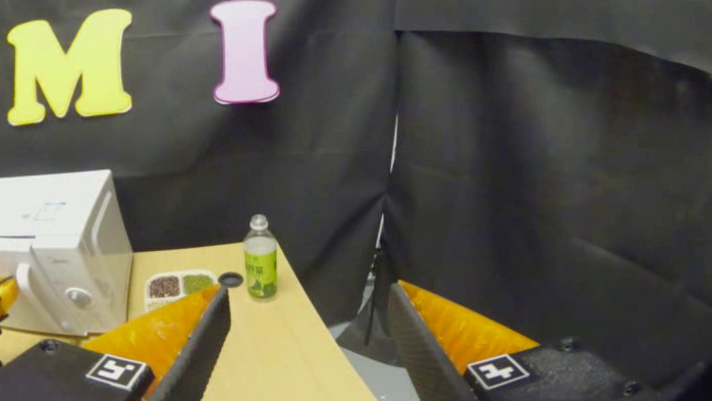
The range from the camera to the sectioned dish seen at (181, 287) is 59 cm.
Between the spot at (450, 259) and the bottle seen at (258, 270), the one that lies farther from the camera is the spot at (450, 259).
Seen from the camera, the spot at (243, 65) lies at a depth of 68 cm.
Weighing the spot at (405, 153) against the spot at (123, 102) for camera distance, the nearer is the spot at (123, 102).
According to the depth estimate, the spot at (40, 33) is 38 cm from the camera.
